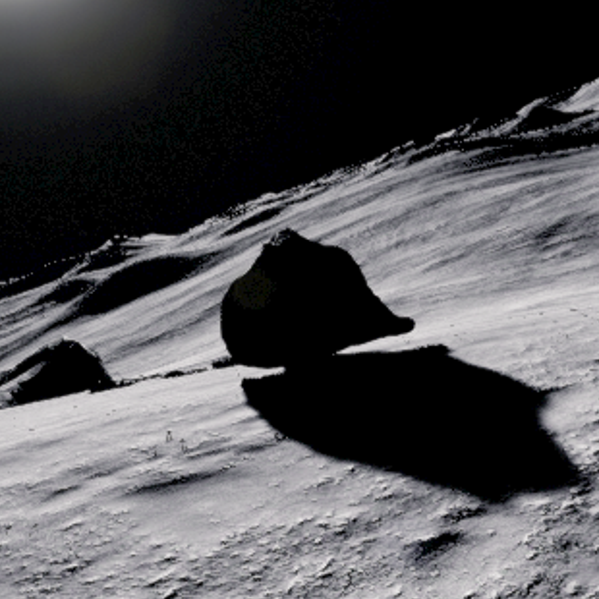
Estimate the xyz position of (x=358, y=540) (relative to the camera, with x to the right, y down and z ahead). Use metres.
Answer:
(0.37, 1.54, 3.71)

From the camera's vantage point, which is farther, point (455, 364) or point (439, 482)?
point (455, 364)

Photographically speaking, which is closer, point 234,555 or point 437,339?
point 234,555

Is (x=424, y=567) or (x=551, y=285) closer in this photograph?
(x=424, y=567)

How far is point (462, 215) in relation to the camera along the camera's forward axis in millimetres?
67404

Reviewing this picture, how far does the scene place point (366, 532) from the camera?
3793mm

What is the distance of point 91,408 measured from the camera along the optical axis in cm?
1166

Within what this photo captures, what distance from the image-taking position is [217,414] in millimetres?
8055

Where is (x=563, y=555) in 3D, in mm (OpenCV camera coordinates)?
(1382, 1347, 3019)

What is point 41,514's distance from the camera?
5431 millimetres

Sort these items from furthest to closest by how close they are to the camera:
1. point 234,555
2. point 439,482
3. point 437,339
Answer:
point 437,339
point 439,482
point 234,555

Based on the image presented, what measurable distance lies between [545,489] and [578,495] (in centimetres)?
22

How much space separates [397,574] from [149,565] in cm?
177

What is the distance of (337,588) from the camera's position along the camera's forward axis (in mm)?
3220

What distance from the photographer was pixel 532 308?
66.8 feet

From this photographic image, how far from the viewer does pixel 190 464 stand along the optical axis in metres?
5.97

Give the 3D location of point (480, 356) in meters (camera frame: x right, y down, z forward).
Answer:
(2.45, 0.82, 8.28)

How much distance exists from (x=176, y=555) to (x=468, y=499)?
2024 mm

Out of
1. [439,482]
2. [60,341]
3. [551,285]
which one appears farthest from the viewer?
[60,341]

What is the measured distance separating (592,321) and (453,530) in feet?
23.6

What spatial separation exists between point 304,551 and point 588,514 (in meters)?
1.72

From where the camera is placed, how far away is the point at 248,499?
476 centimetres

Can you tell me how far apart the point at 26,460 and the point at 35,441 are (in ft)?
3.96
